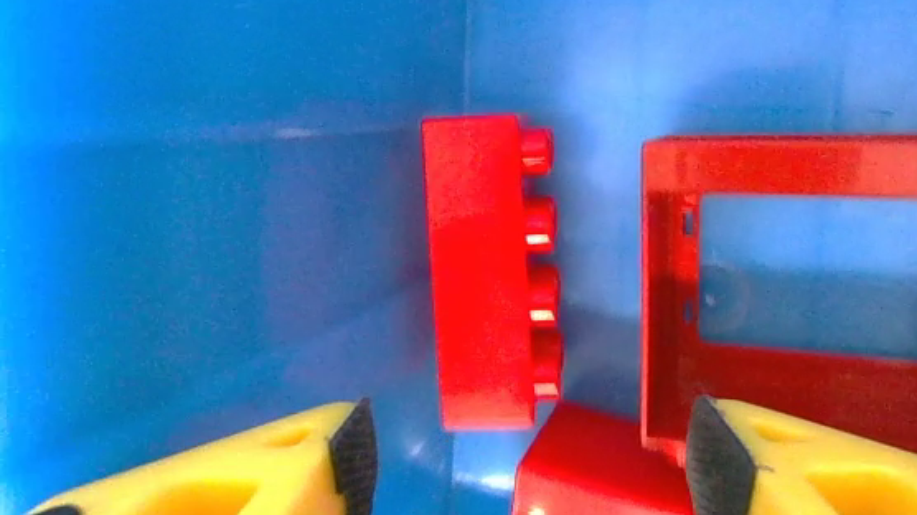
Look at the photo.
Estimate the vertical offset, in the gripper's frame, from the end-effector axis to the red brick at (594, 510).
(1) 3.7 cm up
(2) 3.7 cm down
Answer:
(2) 3.7 cm down
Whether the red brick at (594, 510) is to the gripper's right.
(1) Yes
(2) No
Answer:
(1) Yes
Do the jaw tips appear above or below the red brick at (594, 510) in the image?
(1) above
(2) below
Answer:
(1) above
